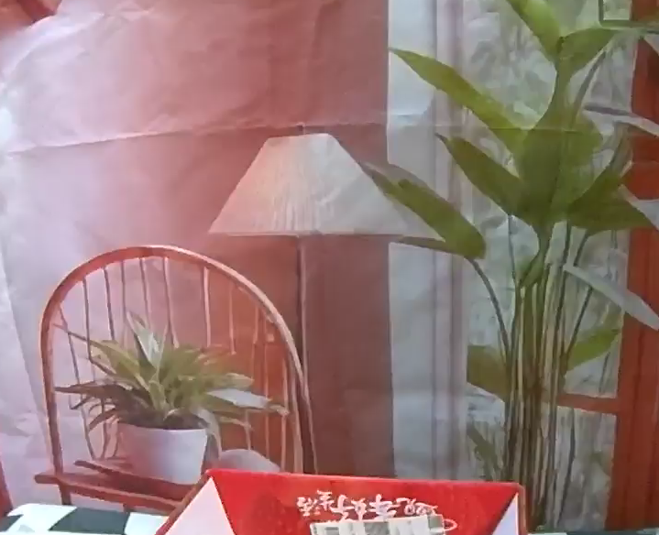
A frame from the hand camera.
Input: What's the camera depth reading for the spot at x=159, y=35?
A) 0.842 metres
B) 1.290 metres
Output: A
Input: Relative to the camera, is the spot at x=410, y=526 nearer than the spot at x=603, y=180?
A) No
B) Yes
Output: B
Input: How far is the spot at x=410, y=526 located from the spot at x=352, y=302?
A) 0.314 metres
B) 0.532 metres
Output: A
Input: How far away from the viewer does the spot at x=352, y=302 sit?
A) 0.447 metres
B) 0.850 metres
Output: B
Input: What's the camera's distance to the spot at x=105, y=263?
A) 0.607 metres
B) 0.916 metres
C) 0.403 metres
Output: B
Input: Can you estimate how far the spot at x=294, y=26 is from the spot at x=159, y=35?
A) 0.182 metres
B) 0.116 metres
Output: A
Input: For the log: distance between the spot at x=603, y=180 and the spot at x=105, y=263?
A) 0.650 metres
B) 1.272 metres
Output: A
Input: Report the depth value at the spot at x=294, y=26.
A) 0.475 metres
B) 0.801 metres
Output: B
